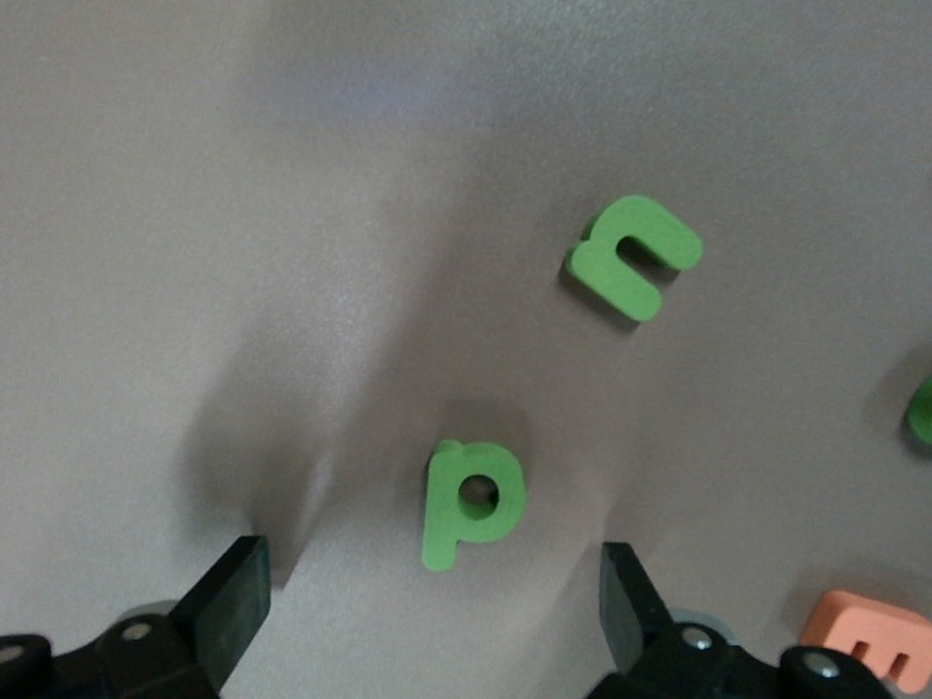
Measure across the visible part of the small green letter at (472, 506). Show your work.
Actual size ≈ 2.4 cm
Opposite edges: (425, 504), (521, 510)
Apparent size = √((521 - 425)² + (510 - 504)²) = 96 px
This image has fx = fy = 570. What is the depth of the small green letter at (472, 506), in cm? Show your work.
Depth = focal length × actual size / apparent size = 570 × 2.4 / 96 = 14.2 cm
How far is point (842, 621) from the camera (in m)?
0.15
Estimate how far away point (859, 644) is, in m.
0.15
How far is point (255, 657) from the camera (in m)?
0.15
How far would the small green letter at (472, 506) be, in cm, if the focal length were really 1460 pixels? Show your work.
Depth = focal length × actual size / apparent size = 1460 × 2.4 / 96 = 36.5 cm
